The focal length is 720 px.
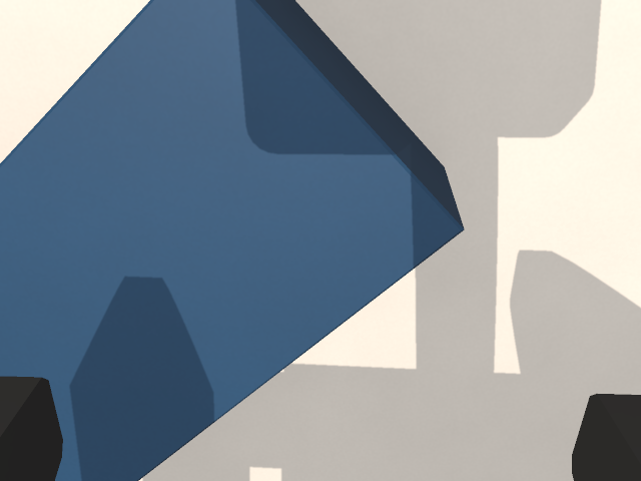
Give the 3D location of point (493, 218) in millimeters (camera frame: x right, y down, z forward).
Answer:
(38, -5, 158)

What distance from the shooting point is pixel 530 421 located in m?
0.178

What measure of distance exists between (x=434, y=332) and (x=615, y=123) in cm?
6.1

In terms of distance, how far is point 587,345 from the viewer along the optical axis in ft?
0.554

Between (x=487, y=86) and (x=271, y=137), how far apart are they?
5.3 centimetres

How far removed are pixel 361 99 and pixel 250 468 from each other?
0.109 m

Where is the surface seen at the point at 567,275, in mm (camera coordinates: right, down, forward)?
(55, 8, 162)

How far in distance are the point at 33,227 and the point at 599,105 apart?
0.112 meters

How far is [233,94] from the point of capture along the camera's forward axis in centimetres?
11.4

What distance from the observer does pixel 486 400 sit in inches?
6.95

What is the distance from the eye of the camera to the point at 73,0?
14.4cm

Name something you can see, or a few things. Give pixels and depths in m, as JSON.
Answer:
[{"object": "block", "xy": [172, 233], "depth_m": 0.125}]

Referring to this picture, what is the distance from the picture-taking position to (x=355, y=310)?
0.128 meters

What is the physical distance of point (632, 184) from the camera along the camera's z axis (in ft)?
0.501

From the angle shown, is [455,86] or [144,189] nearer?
[144,189]

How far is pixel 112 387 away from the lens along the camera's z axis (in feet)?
0.454
